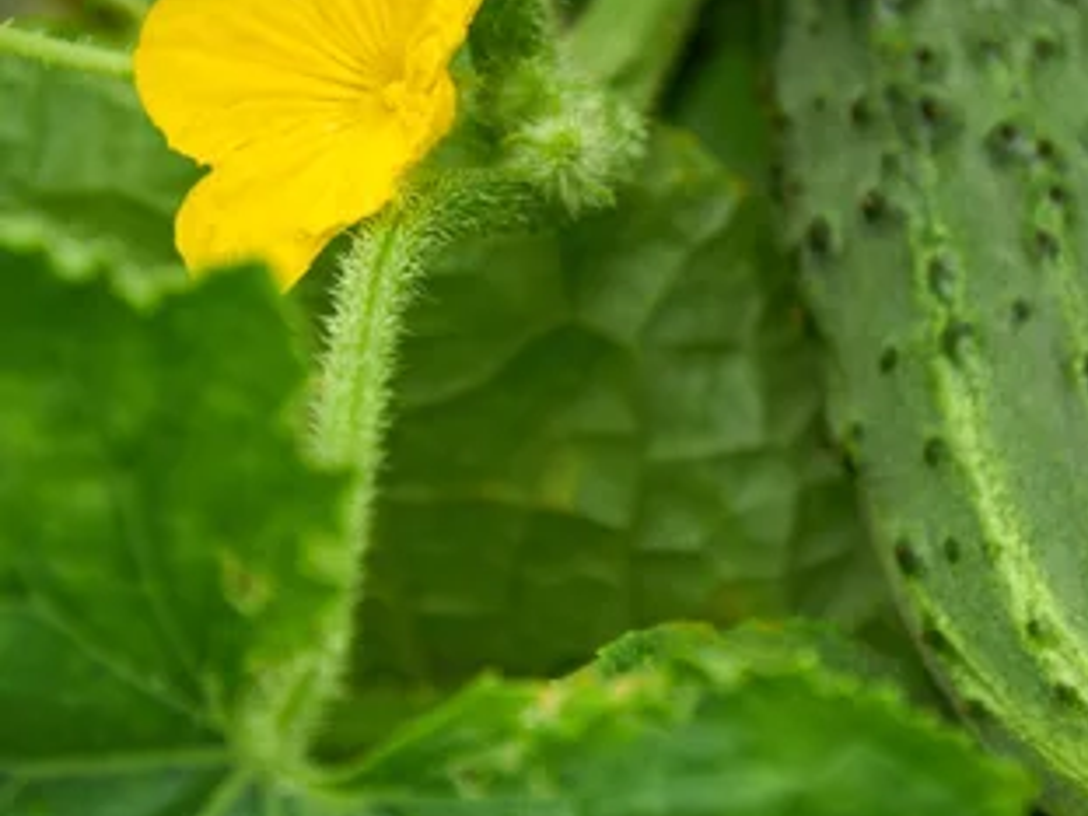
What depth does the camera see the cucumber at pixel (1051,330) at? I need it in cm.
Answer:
38.2
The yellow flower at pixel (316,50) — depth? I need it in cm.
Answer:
36.6
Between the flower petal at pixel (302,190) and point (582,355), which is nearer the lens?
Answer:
flower petal at pixel (302,190)
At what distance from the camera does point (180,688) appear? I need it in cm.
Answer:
32.6
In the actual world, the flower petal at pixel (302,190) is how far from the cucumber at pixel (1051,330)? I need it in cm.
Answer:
7.2
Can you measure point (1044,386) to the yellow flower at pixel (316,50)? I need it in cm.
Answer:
7.2
